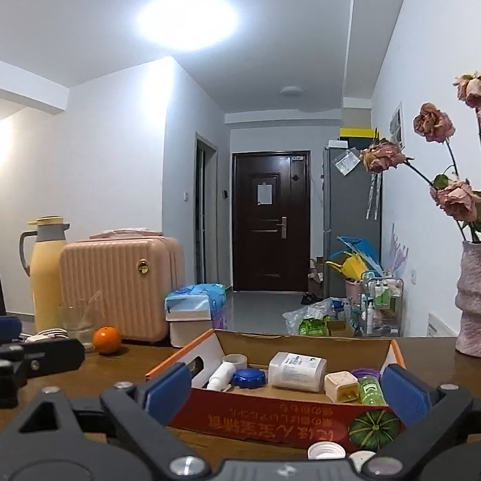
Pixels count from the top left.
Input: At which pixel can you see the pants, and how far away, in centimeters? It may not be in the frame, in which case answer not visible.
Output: not visible
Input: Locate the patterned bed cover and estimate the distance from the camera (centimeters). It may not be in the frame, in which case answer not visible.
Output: not visible
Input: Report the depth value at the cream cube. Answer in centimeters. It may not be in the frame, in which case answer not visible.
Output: 47.0 centimeters.
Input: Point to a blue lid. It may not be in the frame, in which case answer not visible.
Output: (x=249, y=377)
